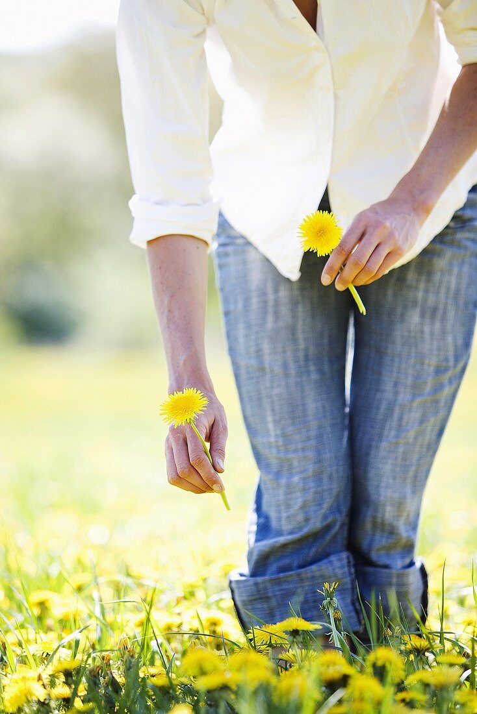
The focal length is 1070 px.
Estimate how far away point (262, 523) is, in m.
1.795
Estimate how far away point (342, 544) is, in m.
1.760
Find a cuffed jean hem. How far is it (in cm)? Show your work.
Position in the image: (297, 592)
Endpoints: (232, 600), (355, 587)
Span in pixels = sqrt((355 - 232)**2 + (600 - 587)**2) = 124 px
True span ~ 19.6 cm
Distance from the camera = focal length * true span / span in pixels = 1070 * 19.6 / 124 = 169.1 cm
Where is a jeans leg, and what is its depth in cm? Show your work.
Position in the image: (290, 431)
Endpoints: (221, 214), (307, 616)
Span in pixels = sqrt((307 - 221)**2 + (616 - 214)**2) = 411 px
True span ~ 67.6 cm
Distance from the camera = focal length * true span / span in pixels = 1070 * 67.6 / 411 = 176.0 cm
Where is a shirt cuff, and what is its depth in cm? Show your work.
Position in the image: (172, 221)
Endpoints: (134, 221), (218, 220)
Span in pixels = sqrt((218 - 134)**2 + (221 - 220)**2) = 84 px
True span ~ 12.5 cm
Distance from the camera = focal length * true span / span in pixels = 1070 * 12.5 / 84 = 159.2 cm
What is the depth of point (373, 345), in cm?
177.3
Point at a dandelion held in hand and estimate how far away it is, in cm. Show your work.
Position in the image: (187, 415)
Endpoints: (176, 391), (229, 509)
Span in pixels = sqrt((229 - 176)**2 + (509 - 391)**2) = 129 px
True span ~ 17.0 cm
Distance from the camera = focal length * true span / span in pixels = 1070 * 17.0 / 129 = 141.0 cm
